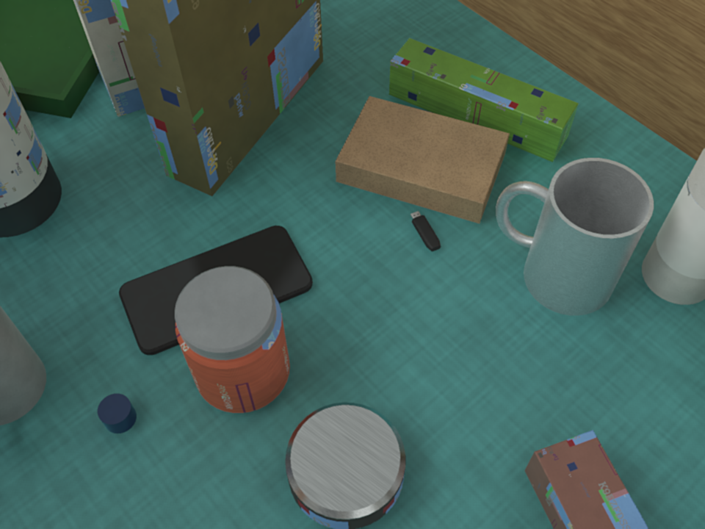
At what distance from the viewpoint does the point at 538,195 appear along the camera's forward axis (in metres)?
0.605

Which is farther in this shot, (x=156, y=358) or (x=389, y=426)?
(x=156, y=358)

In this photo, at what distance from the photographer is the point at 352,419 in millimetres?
565

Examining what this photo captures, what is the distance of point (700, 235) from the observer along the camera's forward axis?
1.919 feet

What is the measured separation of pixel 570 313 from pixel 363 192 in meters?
0.216

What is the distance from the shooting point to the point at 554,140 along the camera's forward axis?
0.721m

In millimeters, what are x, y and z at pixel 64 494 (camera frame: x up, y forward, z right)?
(-168, 572, -210)

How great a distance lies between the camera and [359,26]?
0.854 meters

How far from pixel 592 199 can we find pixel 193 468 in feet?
1.239

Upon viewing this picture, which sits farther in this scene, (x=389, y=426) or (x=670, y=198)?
(x=670, y=198)

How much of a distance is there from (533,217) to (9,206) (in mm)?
458

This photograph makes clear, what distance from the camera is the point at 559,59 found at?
1.141 metres

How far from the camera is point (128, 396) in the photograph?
0.615m

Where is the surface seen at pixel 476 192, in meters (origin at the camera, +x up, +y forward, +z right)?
(0.063, 0.686, 0.108)

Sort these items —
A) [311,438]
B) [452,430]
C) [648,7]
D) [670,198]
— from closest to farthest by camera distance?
[311,438]
[452,430]
[670,198]
[648,7]

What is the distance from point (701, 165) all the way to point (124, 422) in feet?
1.511

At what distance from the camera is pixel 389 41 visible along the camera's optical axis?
0.840 meters

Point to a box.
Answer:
[482, 98]

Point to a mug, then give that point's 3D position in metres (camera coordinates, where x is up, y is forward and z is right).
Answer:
[570, 252], at (0.009, 0.586, 0.163)
